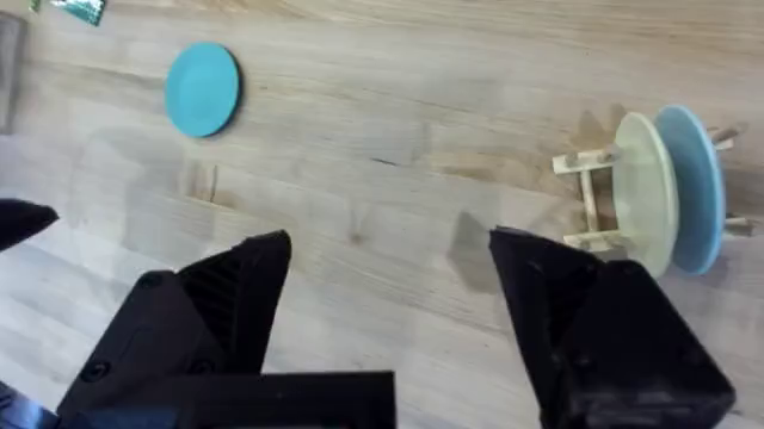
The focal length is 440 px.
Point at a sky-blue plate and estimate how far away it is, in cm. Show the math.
Location: (695, 185)
Endpoints: (683, 107), (705, 270)
Span in pixels = √((705 - 683)² + (270 - 107)²) = 164 px
True span ≈ 10.0 cm
Depth = focal length × true span / span in pixels = 440 × 10.0 / 164 = 26.8 cm
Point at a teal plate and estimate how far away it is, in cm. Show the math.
Location: (202, 88)
Endpoints: (203, 42), (203, 137)
Span in pixels = 137 - 42 = 95 px
True span ≈ 11.6 cm
Depth = focal length × true span / span in pixels = 440 × 11.6 / 95 = 53.7 cm
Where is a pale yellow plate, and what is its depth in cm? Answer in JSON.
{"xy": [636, 190], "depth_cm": 30.9}
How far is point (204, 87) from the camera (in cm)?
53.0
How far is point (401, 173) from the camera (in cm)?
43.7
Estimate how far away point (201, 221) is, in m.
0.533
